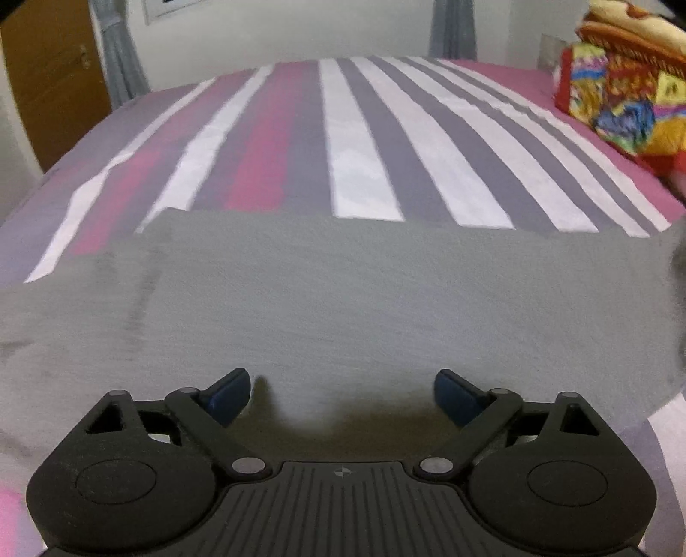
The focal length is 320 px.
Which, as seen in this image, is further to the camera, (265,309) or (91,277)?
(91,277)

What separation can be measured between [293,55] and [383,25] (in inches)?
20.12

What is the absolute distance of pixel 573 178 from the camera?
0.299m

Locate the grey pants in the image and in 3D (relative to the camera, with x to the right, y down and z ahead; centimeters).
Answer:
(343, 300), at (0.2, 0.1, 19.5)

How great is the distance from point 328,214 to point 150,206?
21.5 centimetres

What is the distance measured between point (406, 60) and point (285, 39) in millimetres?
881

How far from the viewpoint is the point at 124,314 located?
198mm

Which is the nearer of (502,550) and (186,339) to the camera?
(502,550)

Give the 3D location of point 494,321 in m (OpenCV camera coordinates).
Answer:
(0.094, 0.014, 0.179)

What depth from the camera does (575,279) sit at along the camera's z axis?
0.197m

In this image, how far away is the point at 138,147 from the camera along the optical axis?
451 millimetres

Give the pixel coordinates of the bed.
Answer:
[365, 142]

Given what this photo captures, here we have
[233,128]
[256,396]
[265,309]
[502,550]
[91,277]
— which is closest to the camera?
[502,550]

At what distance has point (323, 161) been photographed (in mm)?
327

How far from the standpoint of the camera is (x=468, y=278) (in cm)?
20.2

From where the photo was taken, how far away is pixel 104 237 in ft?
0.917

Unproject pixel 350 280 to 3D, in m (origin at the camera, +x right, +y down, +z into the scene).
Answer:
(0.007, -0.012, 0.204)

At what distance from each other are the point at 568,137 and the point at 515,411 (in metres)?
0.555

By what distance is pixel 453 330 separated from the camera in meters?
0.178
